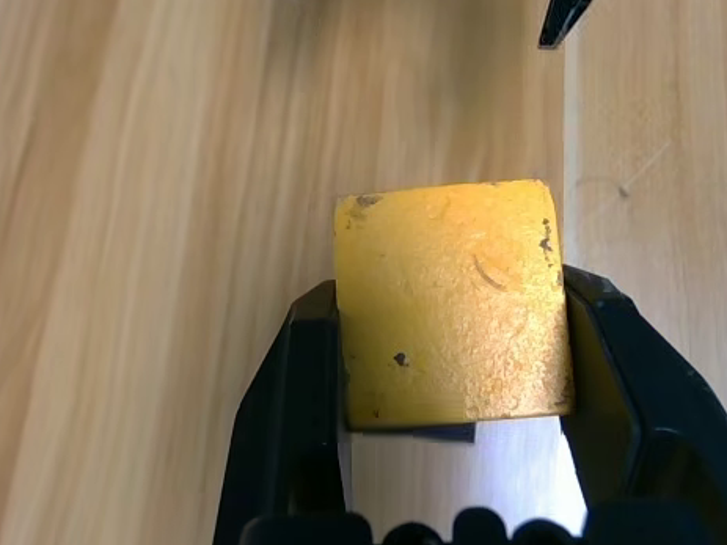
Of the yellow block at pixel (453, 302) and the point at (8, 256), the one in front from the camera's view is the yellow block at pixel (453, 302).
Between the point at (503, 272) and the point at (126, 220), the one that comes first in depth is the point at (503, 272).
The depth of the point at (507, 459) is two hundred thirty-nine millimetres.
